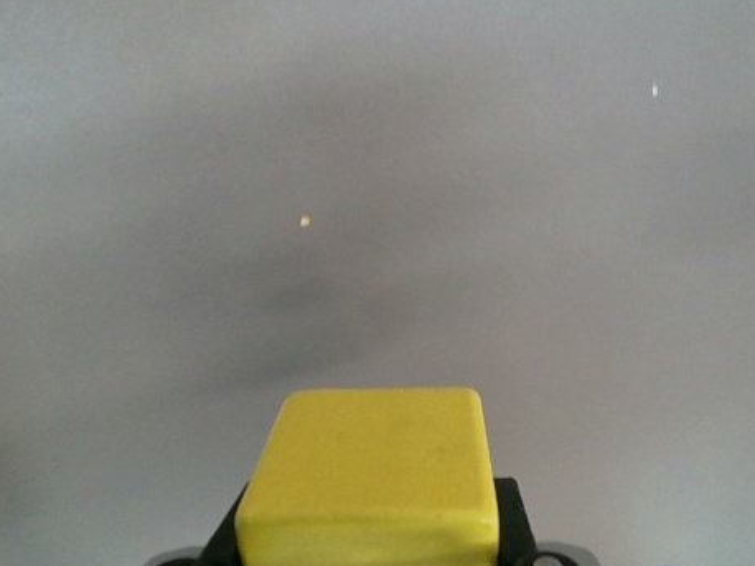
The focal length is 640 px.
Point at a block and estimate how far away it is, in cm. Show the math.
Location: (370, 517)
Edge pixels: (236, 528), (497, 528)
Apparent size = 497 - 236 = 261 px
Actual size ≈ 4.8 cm
Depth = focal length · actual size / apparent size = 640 · 4.8 / 261 = 11.8 cm
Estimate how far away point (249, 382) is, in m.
0.374
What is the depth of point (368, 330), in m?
0.359
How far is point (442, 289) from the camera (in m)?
0.347
